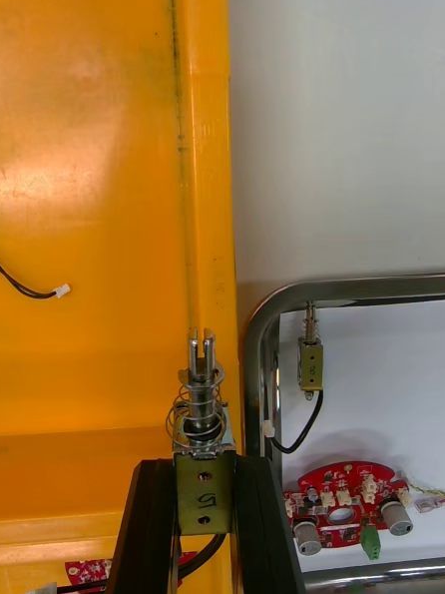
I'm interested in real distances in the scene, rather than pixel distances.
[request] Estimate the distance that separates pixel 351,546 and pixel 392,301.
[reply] About 19.3 centimetres
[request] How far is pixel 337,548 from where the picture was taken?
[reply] About 30.3 centimetres
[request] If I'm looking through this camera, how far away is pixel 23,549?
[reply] About 19.8 centimetres
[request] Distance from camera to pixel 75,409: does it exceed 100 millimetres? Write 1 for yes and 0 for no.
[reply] 1
